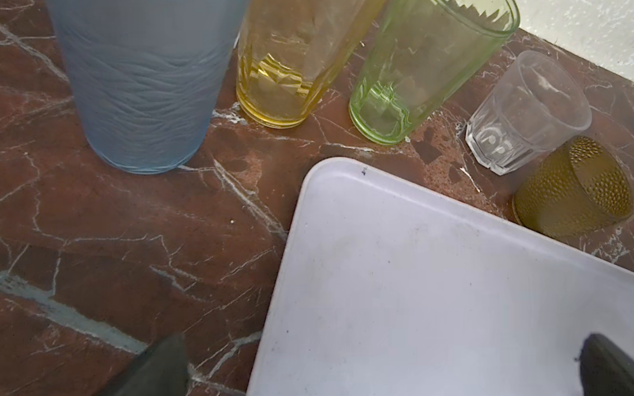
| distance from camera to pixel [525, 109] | 0.30 meters |
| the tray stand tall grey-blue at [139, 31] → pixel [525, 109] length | 0.28 meters |
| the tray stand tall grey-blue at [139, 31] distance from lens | 0.15 meters |
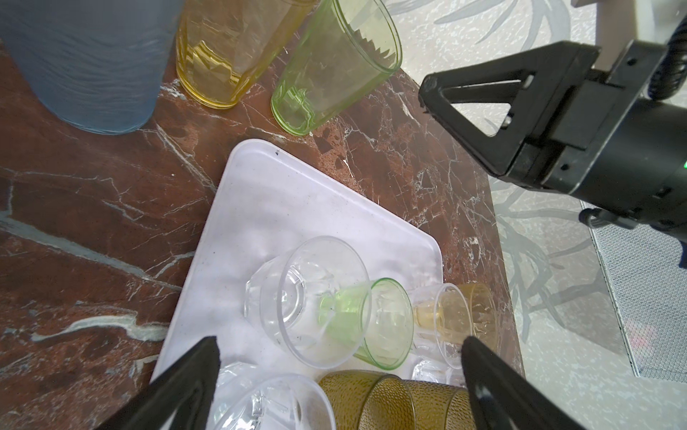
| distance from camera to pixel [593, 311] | 0.59 meters |
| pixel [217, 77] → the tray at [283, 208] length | 0.13 meters |
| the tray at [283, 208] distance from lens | 0.26 meters |
